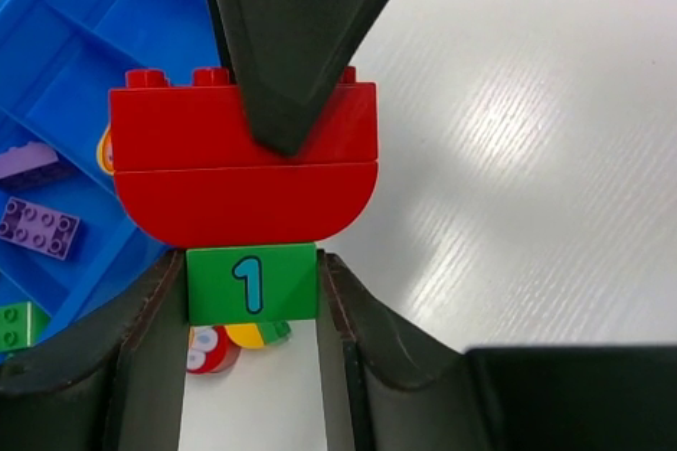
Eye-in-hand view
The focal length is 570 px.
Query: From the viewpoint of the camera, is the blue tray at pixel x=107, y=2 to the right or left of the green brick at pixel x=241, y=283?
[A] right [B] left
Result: B
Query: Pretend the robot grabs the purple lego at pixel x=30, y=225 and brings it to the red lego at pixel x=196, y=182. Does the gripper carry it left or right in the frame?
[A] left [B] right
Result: B
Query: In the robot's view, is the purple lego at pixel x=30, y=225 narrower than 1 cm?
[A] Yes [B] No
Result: B
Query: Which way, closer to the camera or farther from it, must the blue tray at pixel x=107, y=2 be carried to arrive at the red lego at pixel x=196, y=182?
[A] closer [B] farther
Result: A
